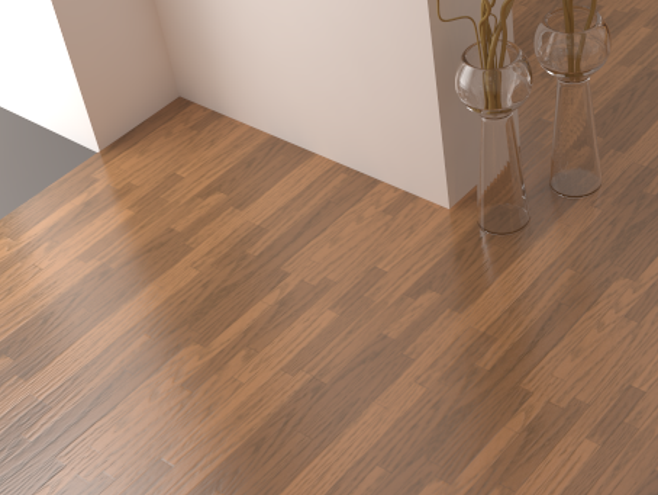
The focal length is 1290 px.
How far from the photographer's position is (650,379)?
3.05m

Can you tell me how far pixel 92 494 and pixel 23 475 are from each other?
7.5 inches

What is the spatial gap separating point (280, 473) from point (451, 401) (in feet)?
1.46

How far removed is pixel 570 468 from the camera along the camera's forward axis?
9.47 ft

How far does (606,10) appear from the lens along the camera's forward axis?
170 inches

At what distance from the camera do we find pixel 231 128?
4.10m

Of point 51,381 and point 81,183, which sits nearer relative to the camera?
point 51,381

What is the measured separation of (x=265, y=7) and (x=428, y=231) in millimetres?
790

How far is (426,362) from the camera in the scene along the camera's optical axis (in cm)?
320

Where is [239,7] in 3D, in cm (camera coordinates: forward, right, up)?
(376, -26, 70)

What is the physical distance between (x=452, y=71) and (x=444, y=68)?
0.04m

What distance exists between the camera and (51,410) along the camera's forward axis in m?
3.27

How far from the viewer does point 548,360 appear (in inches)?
124

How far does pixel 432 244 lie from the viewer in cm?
354

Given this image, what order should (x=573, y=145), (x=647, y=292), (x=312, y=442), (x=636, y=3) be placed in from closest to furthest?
1. (x=312, y=442)
2. (x=647, y=292)
3. (x=573, y=145)
4. (x=636, y=3)

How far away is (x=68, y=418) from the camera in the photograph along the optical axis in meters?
3.24

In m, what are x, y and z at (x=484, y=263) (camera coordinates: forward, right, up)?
(3.45, 0.42, -0.04)

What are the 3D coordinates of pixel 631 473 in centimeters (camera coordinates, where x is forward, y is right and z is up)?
(285, 68, -51)

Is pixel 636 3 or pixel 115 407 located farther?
pixel 636 3

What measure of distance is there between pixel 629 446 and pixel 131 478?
3.82 feet

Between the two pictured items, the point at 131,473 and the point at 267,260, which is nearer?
the point at 131,473

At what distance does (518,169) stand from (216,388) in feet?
3.22

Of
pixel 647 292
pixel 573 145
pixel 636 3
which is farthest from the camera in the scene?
pixel 636 3
